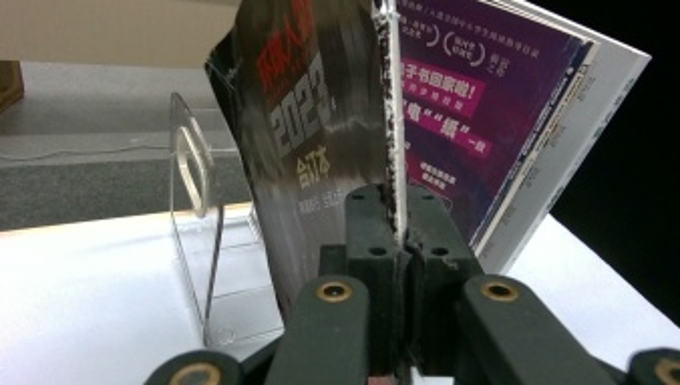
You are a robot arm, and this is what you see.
1. Which is nearest the camera out of the point at 208,230 and the point at 178,275? Format: JSON
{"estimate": "point at 208,230"}
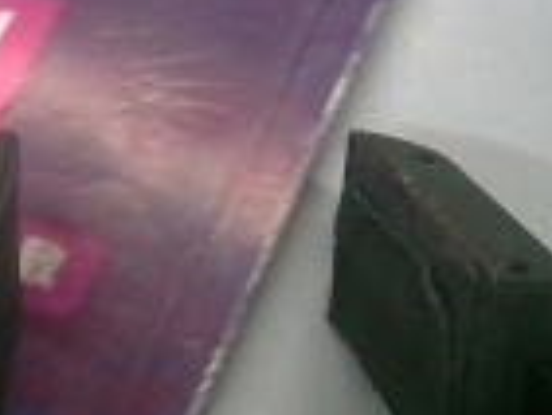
2. Which is nearest the camera out of the point at 154,174 and the point at 432,299? Format: JSON
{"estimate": "point at 432,299"}
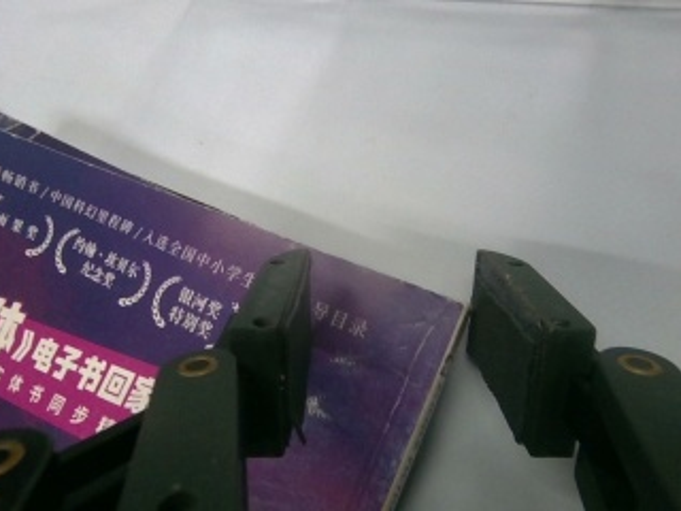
3. Which is nearest the camera out of the point at 501,35 and the point at 354,299? Format: JSON
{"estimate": "point at 354,299"}
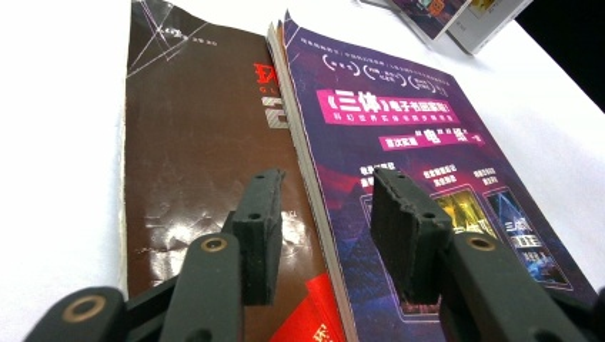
4. Which is nearest the camera out of the purple magazine at 398,128 and the point at 378,193? Format: JSON
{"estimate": "point at 378,193"}
